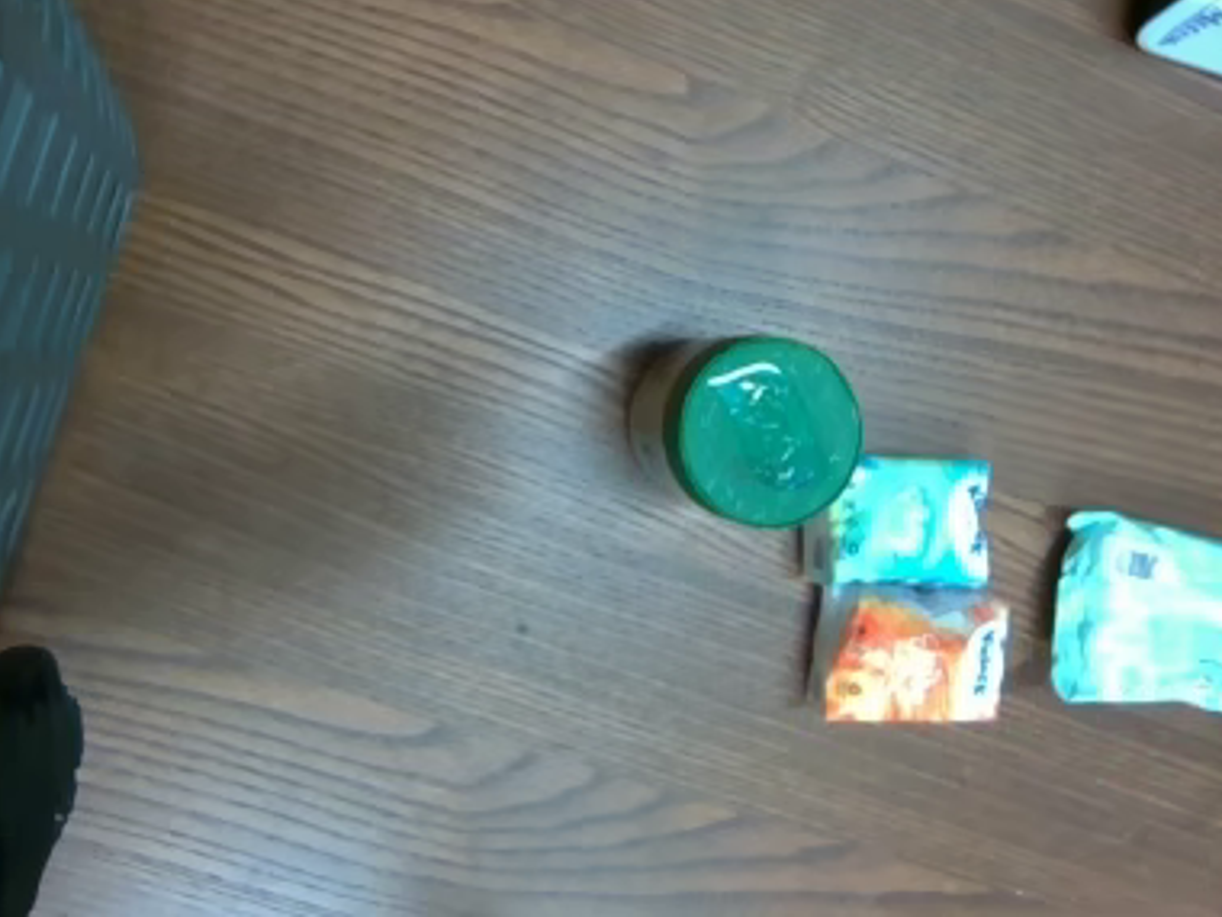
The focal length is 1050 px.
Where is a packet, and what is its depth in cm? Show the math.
Position in the image: (908, 654)
Endpoints: (816, 651), (1006, 663)
Size in pixels = sqrt((1006 - 816)**2 + (663 - 651)**2) = 190 px
Physical size ~ 7.5 cm
Distance from the camera = focal length * physical size / size in pixels = 1050 * 7.5 / 190 = 41.4 cm
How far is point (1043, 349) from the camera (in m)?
0.462
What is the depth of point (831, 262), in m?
0.448
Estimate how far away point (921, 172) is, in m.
0.456
